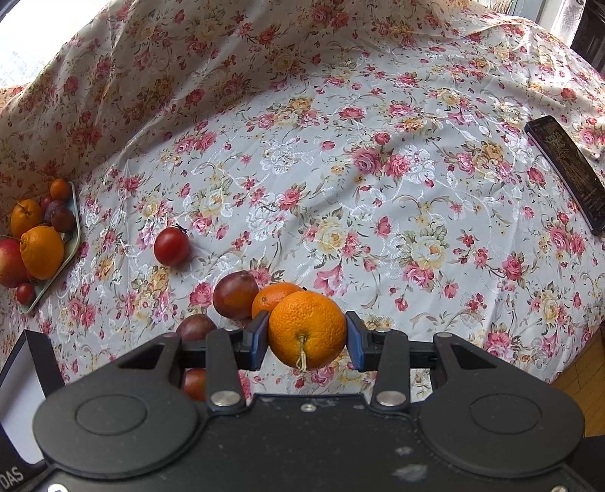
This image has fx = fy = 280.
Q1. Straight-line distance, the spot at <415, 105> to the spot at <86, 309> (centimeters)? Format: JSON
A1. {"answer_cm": 43}

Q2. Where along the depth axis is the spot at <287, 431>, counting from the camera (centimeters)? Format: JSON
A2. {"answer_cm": 5}

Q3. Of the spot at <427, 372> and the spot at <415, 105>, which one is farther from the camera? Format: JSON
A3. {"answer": "spot at <415, 105>"}

